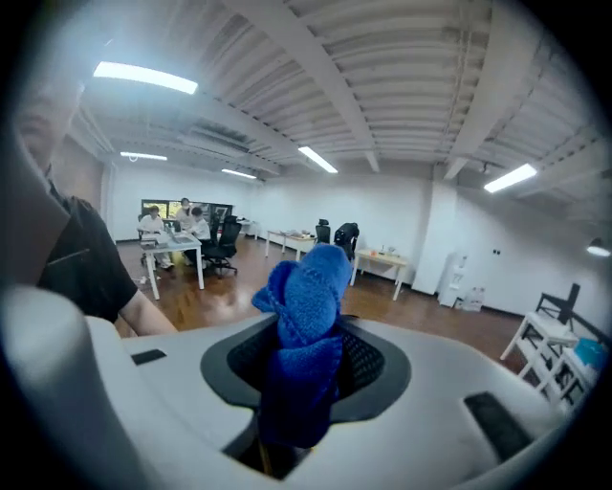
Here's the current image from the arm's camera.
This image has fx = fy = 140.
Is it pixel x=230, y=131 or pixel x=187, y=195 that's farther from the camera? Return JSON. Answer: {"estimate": "pixel x=187, y=195"}
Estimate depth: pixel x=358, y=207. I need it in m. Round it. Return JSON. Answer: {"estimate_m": 3.5}
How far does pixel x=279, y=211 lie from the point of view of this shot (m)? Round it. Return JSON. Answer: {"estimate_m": 5.1}
